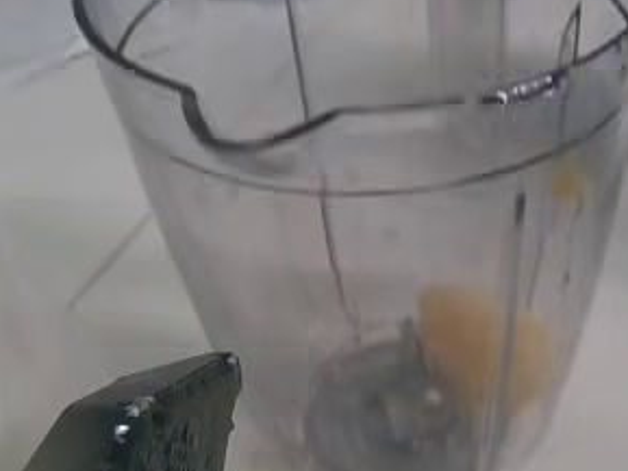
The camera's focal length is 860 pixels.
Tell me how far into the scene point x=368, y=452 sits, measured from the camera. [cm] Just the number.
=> 24
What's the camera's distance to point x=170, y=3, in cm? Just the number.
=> 23
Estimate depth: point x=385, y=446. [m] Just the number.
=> 0.23
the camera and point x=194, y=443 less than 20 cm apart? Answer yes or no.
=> yes
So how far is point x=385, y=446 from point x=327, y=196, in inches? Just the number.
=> 4
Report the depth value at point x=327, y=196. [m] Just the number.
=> 0.16
